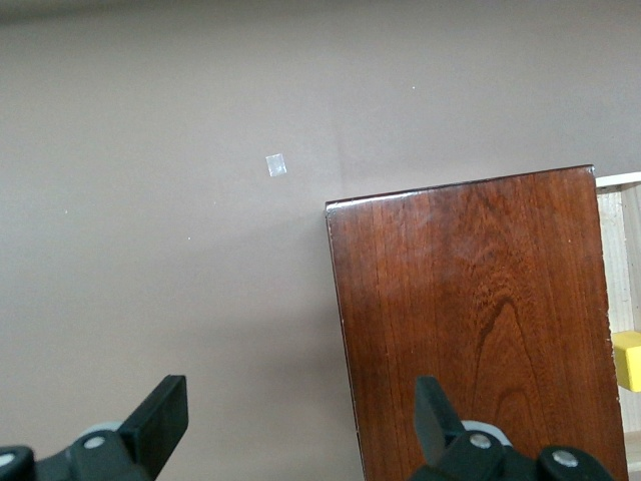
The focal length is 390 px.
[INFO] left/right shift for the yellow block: right 352 mm
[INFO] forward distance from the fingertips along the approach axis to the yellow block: 266 mm
